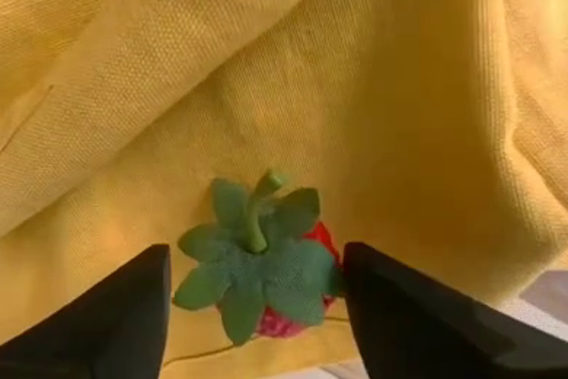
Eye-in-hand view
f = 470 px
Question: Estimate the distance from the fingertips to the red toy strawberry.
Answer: 0.004m

